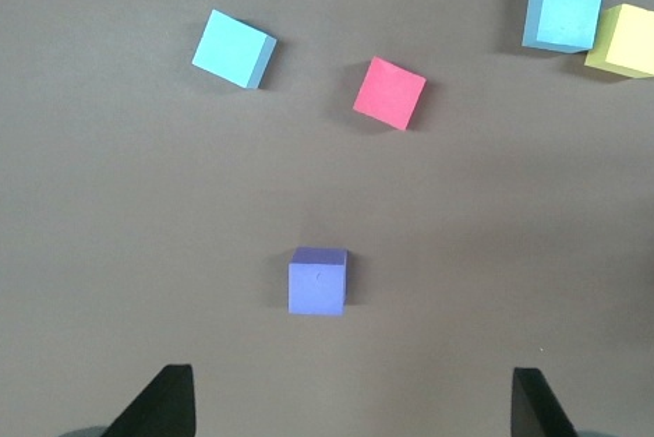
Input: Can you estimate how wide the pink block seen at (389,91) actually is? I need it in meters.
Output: 0.059 m
